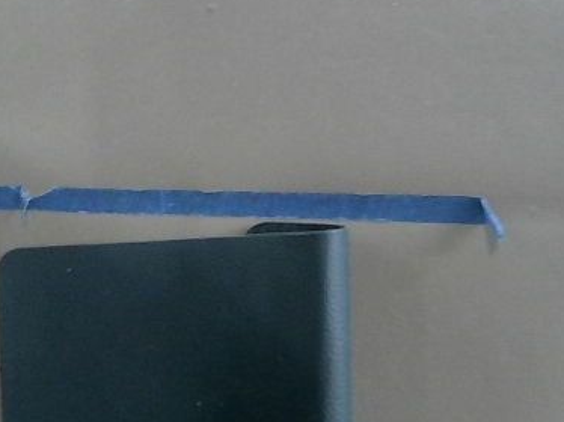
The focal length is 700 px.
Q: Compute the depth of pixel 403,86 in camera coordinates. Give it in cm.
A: Roughly 25.1 cm.
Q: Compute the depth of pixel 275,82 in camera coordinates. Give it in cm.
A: Roughly 26.1 cm.
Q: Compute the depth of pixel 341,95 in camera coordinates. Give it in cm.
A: Roughly 25.6 cm.
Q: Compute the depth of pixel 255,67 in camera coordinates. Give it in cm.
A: Roughly 26.3 cm.
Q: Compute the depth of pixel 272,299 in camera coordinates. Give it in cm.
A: Roughly 25.4 cm.
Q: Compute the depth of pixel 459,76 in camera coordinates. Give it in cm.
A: Roughly 24.7 cm.
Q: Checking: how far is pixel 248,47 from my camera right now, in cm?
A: It's roughly 26.3 cm from the lens.
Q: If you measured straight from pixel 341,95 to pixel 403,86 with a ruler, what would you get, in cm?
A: Around 2.3 cm.
